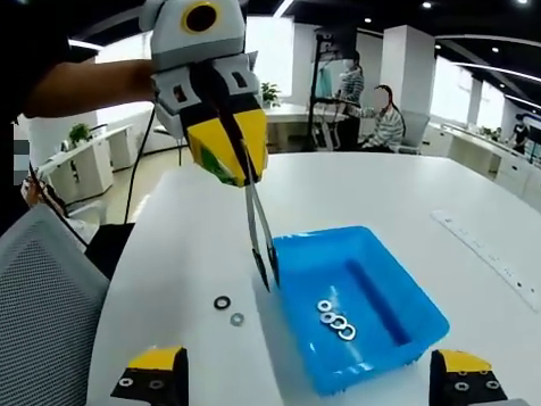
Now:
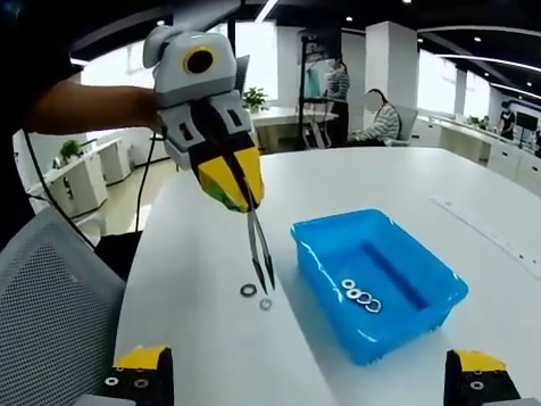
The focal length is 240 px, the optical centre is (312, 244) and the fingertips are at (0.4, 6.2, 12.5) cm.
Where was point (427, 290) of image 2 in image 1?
[408, 321]
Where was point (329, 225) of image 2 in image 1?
[314, 241]
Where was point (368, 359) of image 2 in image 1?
[332, 393]
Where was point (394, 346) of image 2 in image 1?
[361, 380]
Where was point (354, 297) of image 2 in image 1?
[327, 321]
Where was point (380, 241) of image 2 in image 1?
[366, 261]
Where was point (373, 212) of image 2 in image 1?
[362, 229]
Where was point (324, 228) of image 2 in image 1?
[308, 243]
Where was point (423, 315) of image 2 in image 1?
[399, 351]
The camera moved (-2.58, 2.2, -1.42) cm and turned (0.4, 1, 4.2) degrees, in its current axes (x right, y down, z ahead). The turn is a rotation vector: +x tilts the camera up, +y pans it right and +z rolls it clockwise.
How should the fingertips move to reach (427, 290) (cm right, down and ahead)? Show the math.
Same point in image 1: (408, 321)
Lens distortion: too large to triangulate
Estimated depth: about 23.3 cm
Right of the camera: about 12.4 cm
Down from the camera: about 4.9 cm
From the fingertips = (right, down, depth) - fingertips = (12.4, 4.9, 23.3) - (0.4, 6.2, 12.5) = (12.0, -1.3, 10.8) cm
Is that point where the fingertips would close? no
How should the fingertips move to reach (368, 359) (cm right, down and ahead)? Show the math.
Same point in image 1: (332, 393)
Lens distortion: too large to triangulate
Estimated depth: about 17.8 cm
Right of the camera: about 4.7 cm
Down from the camera: about 9.5 cm
From the fingertips = (right, down, depth) - fingertips = (4.7, 9.5, 17.8) - (0.4, 6.2, 12.5) = (4.3, 3.3, 5.3) cm
Is that point where the fingertips would close? no
